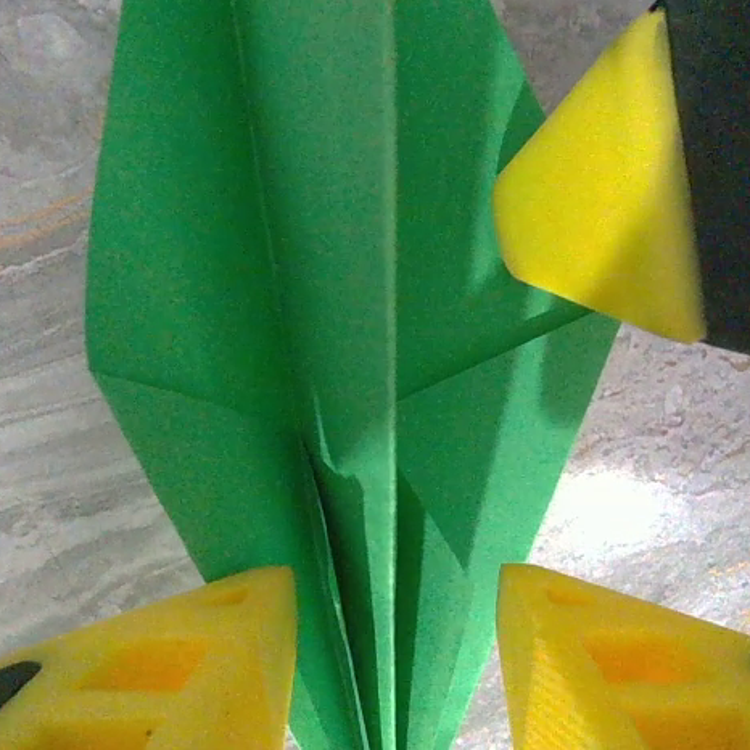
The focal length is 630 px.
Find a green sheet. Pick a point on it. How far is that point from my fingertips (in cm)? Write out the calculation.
Where the fingertips would meet: pixel (395, 602), depth ≈ 9.3 cm
Green sheet: pixel (348, 403), depth ≈ 8.9 cm
Forward = object depth − fingertip depth = 8.9 − 9.3 = -0.4 cm
Right of the fingertips ≈ -0.7 cm
Down from the fingertips ≈ -3.0 cm
Straight-line distance = √(forward² + right² + down²) = √((-0.4)² + (-0.7)² + (-3.0)²) = 3.1 cm
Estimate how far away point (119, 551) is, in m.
0.110
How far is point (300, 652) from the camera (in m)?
0.095
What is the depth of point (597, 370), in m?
0.108
